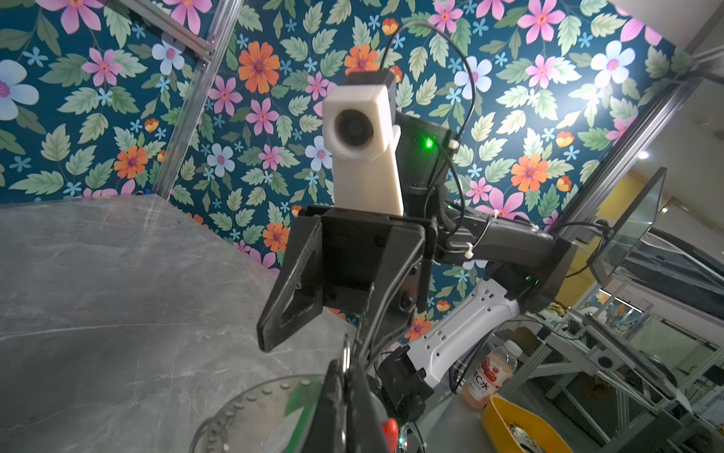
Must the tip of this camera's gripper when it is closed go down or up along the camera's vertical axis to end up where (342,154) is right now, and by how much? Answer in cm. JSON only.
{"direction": "up", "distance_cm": 9.2}

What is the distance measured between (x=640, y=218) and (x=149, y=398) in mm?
938

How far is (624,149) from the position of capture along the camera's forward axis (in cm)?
59.4

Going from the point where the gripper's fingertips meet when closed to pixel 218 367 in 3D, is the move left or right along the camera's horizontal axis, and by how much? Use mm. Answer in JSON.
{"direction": "left", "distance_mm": 207}

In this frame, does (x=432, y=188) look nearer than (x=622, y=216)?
Yes

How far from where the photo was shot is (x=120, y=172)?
633 mm

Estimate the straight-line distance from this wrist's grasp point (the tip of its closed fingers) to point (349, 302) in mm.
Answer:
95

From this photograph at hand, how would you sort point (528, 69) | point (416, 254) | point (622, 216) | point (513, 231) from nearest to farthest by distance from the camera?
point (416, 254)
point (513, 231)
point (622, 216)
point (528, 69)

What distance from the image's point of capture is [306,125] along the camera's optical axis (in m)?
0.70

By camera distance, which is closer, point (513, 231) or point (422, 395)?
point (513, 231)

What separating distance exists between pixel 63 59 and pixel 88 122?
0.378 feet

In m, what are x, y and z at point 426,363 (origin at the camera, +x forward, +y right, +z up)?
(0.432, 0.136, -0.214)

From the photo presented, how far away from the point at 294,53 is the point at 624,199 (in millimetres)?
859

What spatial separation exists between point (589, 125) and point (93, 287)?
3.478 ft

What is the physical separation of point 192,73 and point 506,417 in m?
1.22

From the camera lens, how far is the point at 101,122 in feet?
1.77

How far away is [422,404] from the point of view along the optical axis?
425 millimetres

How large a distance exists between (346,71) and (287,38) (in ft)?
0.57

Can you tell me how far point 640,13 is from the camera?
1.816 feet

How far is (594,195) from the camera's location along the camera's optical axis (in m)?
0.62

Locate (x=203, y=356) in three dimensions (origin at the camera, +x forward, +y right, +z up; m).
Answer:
(0.409, -0.232, -0.192)

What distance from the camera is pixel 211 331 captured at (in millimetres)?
456

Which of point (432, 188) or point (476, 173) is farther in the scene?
point (476, 173)

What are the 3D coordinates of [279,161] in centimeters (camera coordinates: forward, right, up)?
(72.8, -19.4, 18.2)

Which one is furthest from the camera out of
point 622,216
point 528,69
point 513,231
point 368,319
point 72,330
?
point 528,69

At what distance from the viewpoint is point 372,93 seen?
12.6 cm

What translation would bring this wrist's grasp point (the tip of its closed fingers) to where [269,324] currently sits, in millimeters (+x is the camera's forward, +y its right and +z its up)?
(28, -37, 8)
